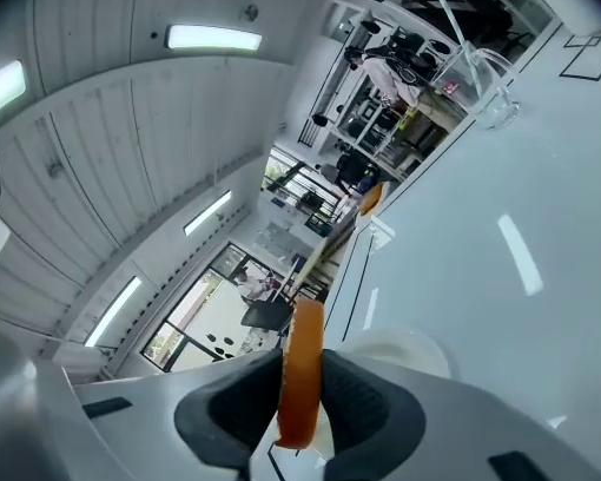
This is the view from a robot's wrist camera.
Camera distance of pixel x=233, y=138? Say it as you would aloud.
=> Two hundred ninety centimetres.
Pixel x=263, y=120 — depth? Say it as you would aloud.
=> Three hundred thirty-two centimetres.
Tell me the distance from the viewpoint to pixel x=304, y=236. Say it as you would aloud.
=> Five hundred two centimetres.
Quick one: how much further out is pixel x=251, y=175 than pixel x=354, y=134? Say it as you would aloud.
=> One hundred sixty-two centimetres.
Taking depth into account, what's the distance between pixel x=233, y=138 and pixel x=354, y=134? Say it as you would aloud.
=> Two hundred four centimetres.
